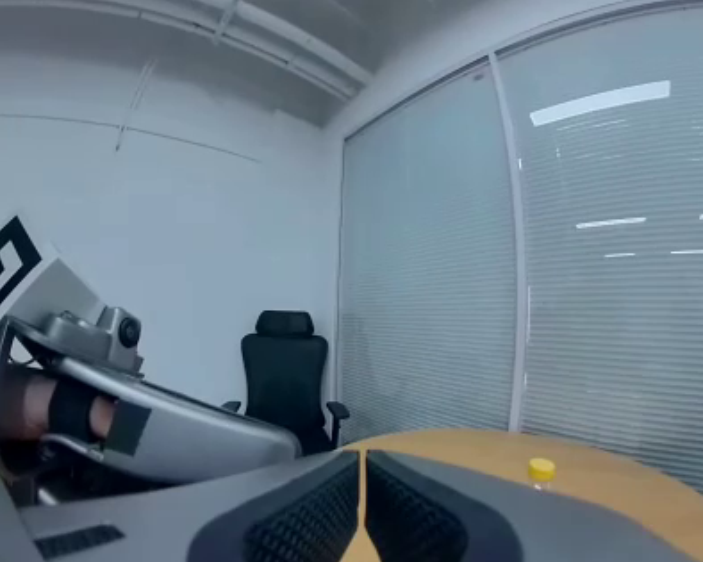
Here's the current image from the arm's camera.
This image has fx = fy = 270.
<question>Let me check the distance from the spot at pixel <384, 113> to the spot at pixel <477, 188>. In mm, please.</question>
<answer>It comes to 839 millimeters.</answer>
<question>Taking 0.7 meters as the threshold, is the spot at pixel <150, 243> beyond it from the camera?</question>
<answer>Yes</answer>
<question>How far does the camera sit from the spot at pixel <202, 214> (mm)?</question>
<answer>The depth is 1483 millimeters.</answer>
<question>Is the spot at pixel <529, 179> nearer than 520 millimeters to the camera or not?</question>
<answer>No</answer>
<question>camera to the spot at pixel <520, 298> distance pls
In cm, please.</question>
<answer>Looks like 86.8 centimeters.</answer>
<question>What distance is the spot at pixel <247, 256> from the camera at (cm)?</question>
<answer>Close to 162.2 centimeters.</answer>
